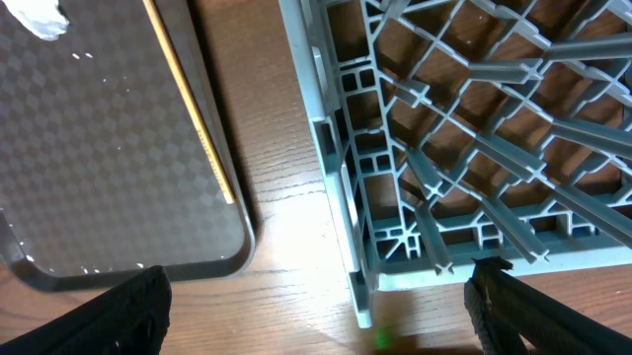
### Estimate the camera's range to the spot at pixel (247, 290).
0.340 m

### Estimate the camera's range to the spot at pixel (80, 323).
0.063 m

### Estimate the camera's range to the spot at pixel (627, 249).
0.240 m

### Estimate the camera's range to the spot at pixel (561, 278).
0.285 m

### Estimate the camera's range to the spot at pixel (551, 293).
0.292 m

